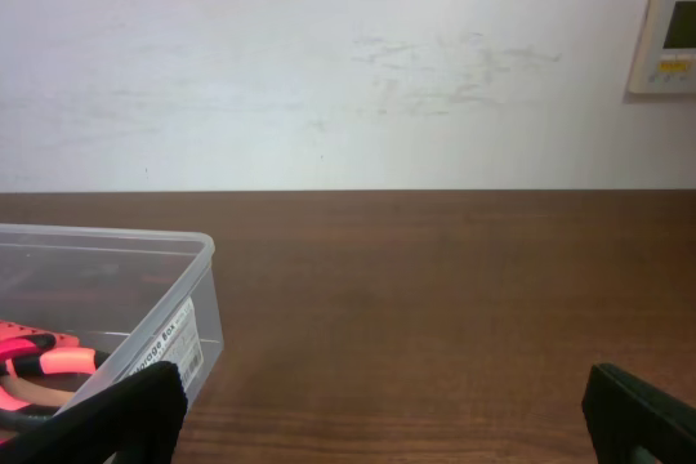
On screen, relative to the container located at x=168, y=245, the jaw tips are lower.
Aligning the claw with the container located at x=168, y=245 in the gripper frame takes 16 cm left and 7 cm down.
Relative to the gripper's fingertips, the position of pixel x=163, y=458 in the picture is lower.
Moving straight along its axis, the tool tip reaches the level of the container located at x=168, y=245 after 20 cm.
